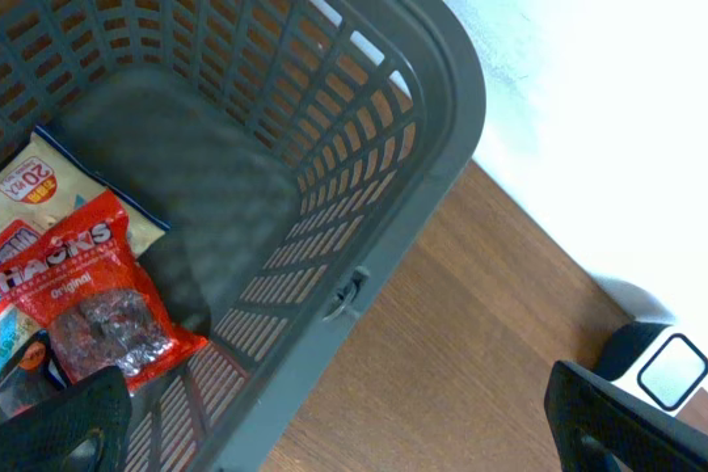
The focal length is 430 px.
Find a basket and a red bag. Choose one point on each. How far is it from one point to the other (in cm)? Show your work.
Basket: at (277, 116), depth ≈ 38.6 cm
Red bag: at (75, 281), depth ≈ 33.3 cm
Difference across the image ≈ 20.9 cm
Depth difference = 38.6 - 33.3 = 5.3 cm
Distance = √(difference across the image² + depth difference²) = √(20.9² + 5.3²) = 21.6 cm
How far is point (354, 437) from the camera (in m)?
0.46
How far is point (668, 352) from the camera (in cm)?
52.0
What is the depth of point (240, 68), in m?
0.36
